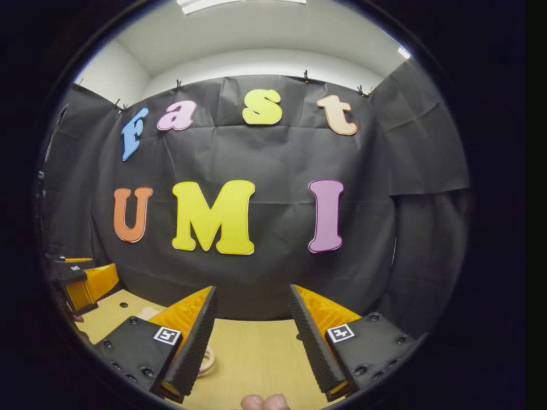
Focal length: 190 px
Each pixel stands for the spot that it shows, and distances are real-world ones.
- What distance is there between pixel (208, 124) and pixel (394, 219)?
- 103.8 centimetres or so.
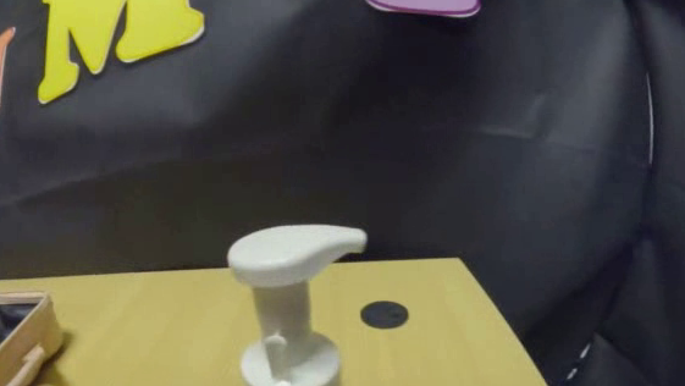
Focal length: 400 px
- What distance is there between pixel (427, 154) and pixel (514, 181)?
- 15.6 centimetres or so.
